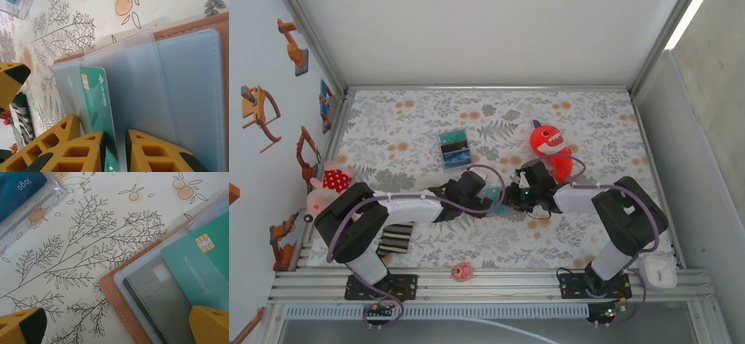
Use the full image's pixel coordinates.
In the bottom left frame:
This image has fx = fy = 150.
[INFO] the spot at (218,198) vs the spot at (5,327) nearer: spot at (5,327)
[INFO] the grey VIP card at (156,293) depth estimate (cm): 10.0
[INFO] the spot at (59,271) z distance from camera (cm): 12.2
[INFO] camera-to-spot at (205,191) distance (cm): 12.1
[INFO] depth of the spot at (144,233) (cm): 12.0
